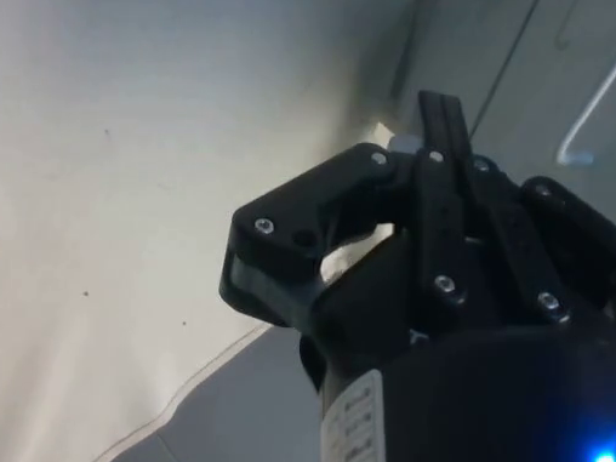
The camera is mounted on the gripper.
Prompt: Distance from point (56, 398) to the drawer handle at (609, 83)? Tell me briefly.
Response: A string stretched from the drawer handle at (609, 83) to point (56, 398) would measure 48.4 cm.

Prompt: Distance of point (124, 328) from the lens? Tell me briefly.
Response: In this image, the depth of point (124, 328) is roughly 61.1 cm.

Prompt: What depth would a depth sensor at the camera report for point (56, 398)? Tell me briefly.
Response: The camera is separated from point (56, 398) by 61.1 cm.

